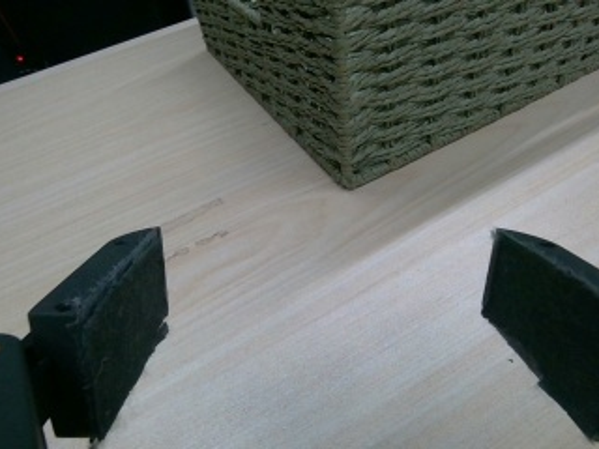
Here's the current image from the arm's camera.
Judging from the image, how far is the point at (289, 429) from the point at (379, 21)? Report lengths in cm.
About 17.6 cm.
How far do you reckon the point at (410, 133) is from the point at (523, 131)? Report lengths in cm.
About 7.9 cm.
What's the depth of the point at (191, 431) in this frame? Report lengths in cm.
About 16.0 cm.
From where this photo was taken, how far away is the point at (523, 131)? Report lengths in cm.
About 25.4 cm.
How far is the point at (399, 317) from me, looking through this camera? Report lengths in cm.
About 18.2 cm.
